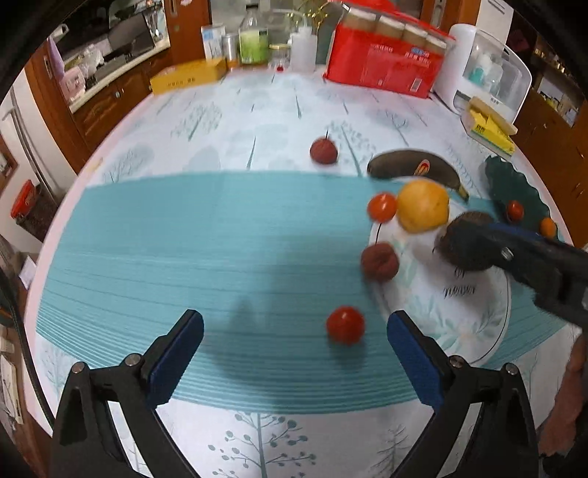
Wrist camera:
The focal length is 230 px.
> How wide is the lone red fruit at (323, 151), so I know how far to open the claw?
A) 3 cm
B) 6 cm
A) 3 cm
> i need the depth for the dark red fruit at (379, 262)
A) 16 cm
B) 26 cm
A) 16 cm
